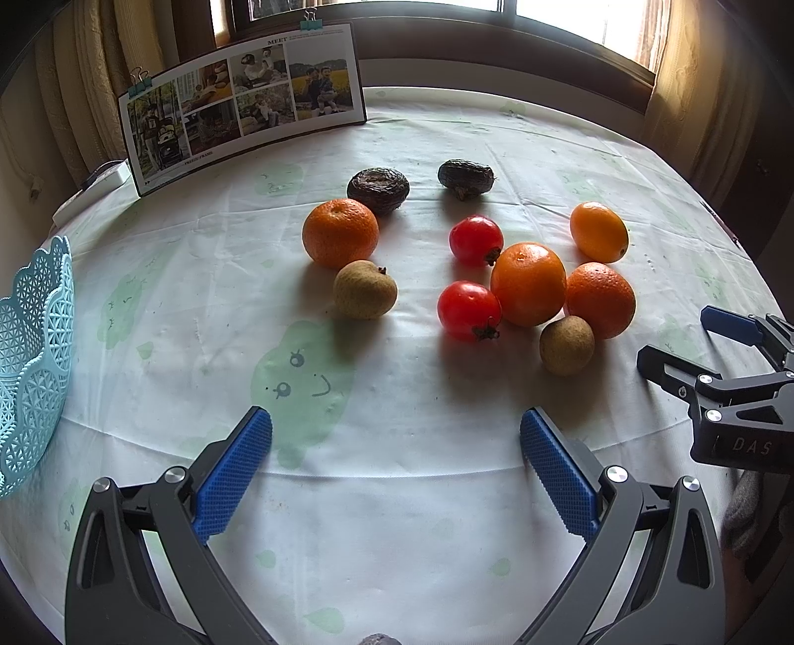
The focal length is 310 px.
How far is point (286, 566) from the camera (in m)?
0.079
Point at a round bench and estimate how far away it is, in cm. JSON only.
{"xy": [397, 521], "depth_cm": 9.1}
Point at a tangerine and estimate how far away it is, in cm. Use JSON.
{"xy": [340, 232], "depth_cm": 13.9}
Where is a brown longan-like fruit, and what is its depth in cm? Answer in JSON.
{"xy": [567, 345], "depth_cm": 10.9}
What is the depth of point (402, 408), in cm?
11.6
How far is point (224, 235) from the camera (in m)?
0.182
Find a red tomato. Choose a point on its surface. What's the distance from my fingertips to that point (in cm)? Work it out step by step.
Where the fingertips would meet: pixel (393, 405), depth ≈ 13.1 cm
Red tomato: pixel (469, 310), depth ≈ 11.8 cm
Ahead = object depth - fingertip depth = 11.8 - 13.1 = -1.3 cm
Right of the fingertips ≈ 3.0 cm
Down from the fingertips ≈ -4.1 cm
Total distance = sqrt(ahead^2 + right^2 + down^2) = sqrt((-1.3)^2 + 3.0^2 + (-4.1)^2) = 5.2 cm
